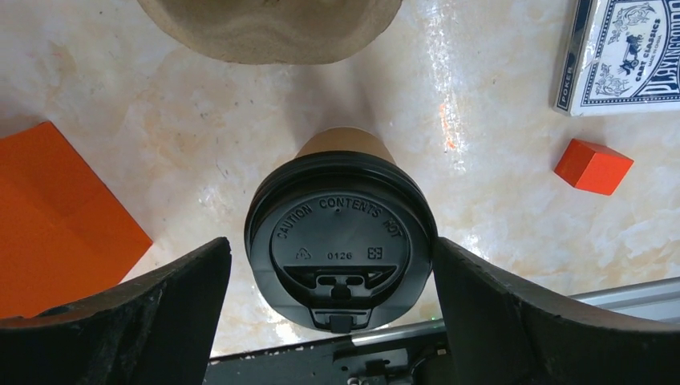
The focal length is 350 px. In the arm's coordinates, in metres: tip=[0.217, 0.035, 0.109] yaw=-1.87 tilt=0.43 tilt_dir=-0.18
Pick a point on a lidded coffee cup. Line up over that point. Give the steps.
Lidded coffee cup: pixel (340, 241)
Where the gripper would land: (331, 242)
Error right in the image ≈ 0.005 m
Error up in the image ≈ 0.006 m
Image right, in the arm's axes = (cos(yaw), sin(yaw)) = (cos(-1.87), sin(-1.87)) = (-0.295, -0.956)
Image up, in the arm's axes = (-sin(yaw), cos(yaw)) = (0.956, -0.295)
Move = error right × image right + error up × image up = 0.005 × (-0.295, -0.956) + 0.006 × (0.956, -0.295) = (0.004, -0.007) m
New position = tip + move = (0.217, 0.035) + (0.004, -0.007) = (0.221, 0.028) m
Length of the move = √(0.004² + (-0.007)²) = 0.008 m
Lined up before the move (within 0.02 m)? 0.008 < 0.02, so yes
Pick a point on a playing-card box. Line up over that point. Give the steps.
Playing-card box: pixel (622, 55)
Where the gripper would land: (331, 242)
Error right in the image ≈ 0.150 m
Error up in the image ≈ 0.073 m
Image right, in the arm's axes = (cos(yaw), sin(yaw)) = (cos(-1.87), sin(-1.87)) = (-0.295, -0.956)
Image up, in the arm's axes = (-sin(yaw), cos(yaw)) = (0.956, -0.295)
Move = error right × image right + error up × image up = 0.150 × (-0.295, -0.956) + 0.073 × (0.956, -0.295) = (0.026, -0.165) m
New position = tip + move = (0.217, 0.035) + (0.026, -0.165) = (0.243, -0.130) m
Length of the move = √(0.026² + (-0.165)²) = 0.167 m
Lined up before the move (within 0.02 m)? 0.167 ≥ 0.02, so no
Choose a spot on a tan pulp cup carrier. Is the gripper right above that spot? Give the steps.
Tan pulp cup carrier: pixel (273, 28)
Where the gripper would land: (331, 242)
Error right in the image ≈ -0.024 m
Error up in the image ≈ 0.084 m
Image right, in the arm's axes = (cos(yaw), sin(yaw)) = (cos(-1.87), sin(-1.87)) = (-0.295, -0.956)
Image up, in the arm's axes = (-sin(yaw), cos(yaw)) = (0.956, -0.295)
Move = error right × image right + error up × image up = -0.024 × (-0.295, -0.956) + 0.084 × (0.956, -0.295) = (0.087, -0.002) m
New position = tip + move = (0.217, 0.035) + (0.087, -0.002) = (0.304, 0.033) m
Length of the move = √(0.087² + (-0.002)²) = 0.087 m
Lined up (within 0.02 m)? 0.087 ≥ 0.02, so no
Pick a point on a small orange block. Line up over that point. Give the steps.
Small orange block: pixel (592, 167)
Where the gripper would land: (331, 242)
Error right in the image ≈ 0.153 m
Error up in the image ≈ 0.010 m
Image right, in the arm's axes = (cos(yaw), sin(yaw)) = (cos(-1.87), sin(-1.87)) = (-0.295, -0.956)
Image up, in the arm's axes = (-sin(yaw), cos(yaw)) = (0.956, -0.295)
Move = error right × image right + error up × image up = 0.153 × (-0.295, -0.956) + 0.010 × (0.956, -0.295) = (-0.036, -0.149) m
New position = tip + move = (0.217, 0.035) + (-0.036, -0.149) = (0.181, -0.114) m
Length of the move = √((-0.036)² + (-0.149)²) = 0.153 m
Lined up before the move (within 0.02 m)? 0.153 ≥ 0.02, so no
